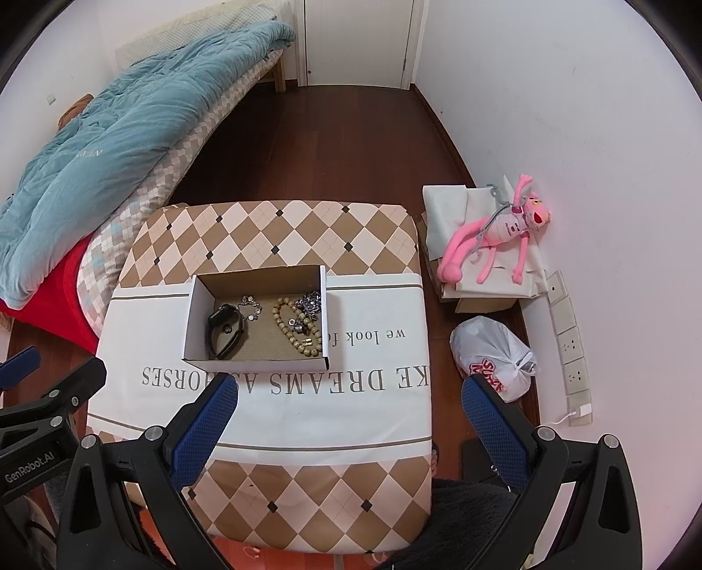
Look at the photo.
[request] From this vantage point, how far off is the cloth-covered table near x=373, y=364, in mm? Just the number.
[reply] 358
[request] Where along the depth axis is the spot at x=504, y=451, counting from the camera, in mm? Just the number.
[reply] 69
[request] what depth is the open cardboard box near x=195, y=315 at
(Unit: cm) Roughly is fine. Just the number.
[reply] 32
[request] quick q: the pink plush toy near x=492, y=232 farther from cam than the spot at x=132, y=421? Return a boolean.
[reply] true
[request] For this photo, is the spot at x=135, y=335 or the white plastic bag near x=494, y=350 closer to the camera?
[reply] spot at x=135, y=335
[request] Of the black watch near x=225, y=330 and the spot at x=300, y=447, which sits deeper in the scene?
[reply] black watch near x=225, y=330
